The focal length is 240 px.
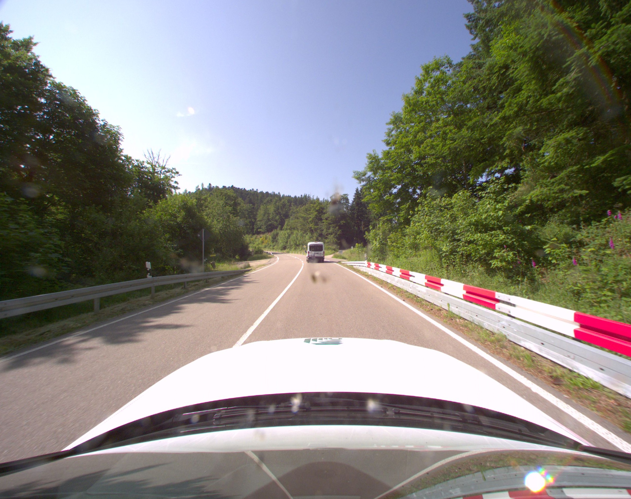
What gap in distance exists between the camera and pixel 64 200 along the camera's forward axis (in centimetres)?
1619

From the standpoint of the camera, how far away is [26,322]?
6250 mm

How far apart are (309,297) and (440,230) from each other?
7.94 m

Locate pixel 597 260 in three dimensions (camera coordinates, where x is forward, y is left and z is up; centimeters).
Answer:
(529, -622, -27)

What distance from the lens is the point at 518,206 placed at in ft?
23.1

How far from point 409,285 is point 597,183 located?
581 centimetres

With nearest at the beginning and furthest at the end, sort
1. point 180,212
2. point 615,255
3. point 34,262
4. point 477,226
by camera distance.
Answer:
point 615,255 → point 34,262 → point 477,226 → point 180,212

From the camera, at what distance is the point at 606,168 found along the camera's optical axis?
663cm

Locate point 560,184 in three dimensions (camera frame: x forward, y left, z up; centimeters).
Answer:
(627, -640, 167)

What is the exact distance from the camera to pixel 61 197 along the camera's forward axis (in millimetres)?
14855

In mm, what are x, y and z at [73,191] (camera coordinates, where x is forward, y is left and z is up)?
(16294, 16974, 3832)

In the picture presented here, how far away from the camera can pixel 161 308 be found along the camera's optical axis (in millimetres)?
6821

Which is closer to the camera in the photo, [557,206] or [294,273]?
[557,206]

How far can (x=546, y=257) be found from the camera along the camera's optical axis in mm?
5991

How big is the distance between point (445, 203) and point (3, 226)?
608 inches

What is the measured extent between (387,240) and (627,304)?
1587cm

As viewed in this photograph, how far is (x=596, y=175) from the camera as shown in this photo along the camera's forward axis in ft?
21.9

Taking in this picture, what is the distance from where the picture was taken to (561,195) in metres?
6.25

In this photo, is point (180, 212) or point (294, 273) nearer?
point (294, 273)

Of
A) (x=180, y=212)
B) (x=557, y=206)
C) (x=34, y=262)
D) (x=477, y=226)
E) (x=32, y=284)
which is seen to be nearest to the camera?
(x=34, y=262)

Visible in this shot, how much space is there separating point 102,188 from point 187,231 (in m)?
8.38

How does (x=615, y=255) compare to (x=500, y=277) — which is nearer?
(x=615, y=255)

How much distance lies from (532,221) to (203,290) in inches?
486
